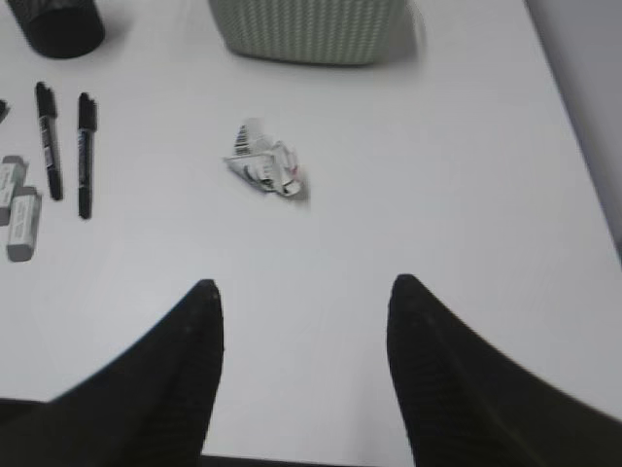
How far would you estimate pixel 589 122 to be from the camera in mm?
497

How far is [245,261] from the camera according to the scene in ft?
1.236

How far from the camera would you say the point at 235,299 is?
0.360 metres

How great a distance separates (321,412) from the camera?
0.322 meters

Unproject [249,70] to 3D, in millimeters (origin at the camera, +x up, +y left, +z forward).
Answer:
(151, 66, 497)

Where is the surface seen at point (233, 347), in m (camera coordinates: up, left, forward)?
(-0.094, 0.056, 0.340)

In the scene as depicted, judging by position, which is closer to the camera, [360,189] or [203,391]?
[203,391]

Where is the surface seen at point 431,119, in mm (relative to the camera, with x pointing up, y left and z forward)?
(96, -119, 477)

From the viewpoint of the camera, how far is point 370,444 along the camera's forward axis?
314 millimetres

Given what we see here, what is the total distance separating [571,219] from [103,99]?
44.4 cm

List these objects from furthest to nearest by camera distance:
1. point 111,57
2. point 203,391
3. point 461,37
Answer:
1. point 461,37
2. point 111,57
3. point 203,391

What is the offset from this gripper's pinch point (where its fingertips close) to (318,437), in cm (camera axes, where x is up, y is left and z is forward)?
(-12.0, -0.5, 19.3)

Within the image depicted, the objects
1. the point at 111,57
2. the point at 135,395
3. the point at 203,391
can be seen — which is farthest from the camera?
the point at 111,57

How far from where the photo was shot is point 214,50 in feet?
1.672

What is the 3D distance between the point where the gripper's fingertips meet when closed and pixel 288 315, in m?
0.240

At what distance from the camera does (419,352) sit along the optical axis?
9.6 centimetres

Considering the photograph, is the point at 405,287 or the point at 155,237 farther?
the point at 155,237

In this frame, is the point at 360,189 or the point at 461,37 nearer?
the point at 360,189

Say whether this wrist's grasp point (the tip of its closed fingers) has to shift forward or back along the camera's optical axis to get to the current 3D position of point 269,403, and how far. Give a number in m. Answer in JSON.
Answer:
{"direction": "forward", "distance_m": 0.202}

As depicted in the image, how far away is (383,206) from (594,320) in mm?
185

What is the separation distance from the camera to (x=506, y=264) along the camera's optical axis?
0.393 meters

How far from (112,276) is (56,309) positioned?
4.2 centimetres

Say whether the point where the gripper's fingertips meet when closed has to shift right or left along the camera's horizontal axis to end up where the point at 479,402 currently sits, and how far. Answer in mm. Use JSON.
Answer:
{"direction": "right", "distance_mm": 25}

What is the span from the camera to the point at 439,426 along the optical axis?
3.34 inches

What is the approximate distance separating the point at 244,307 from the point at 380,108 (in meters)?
0.247

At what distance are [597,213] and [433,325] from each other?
40.5cm

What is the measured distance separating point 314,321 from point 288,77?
0.265 meters
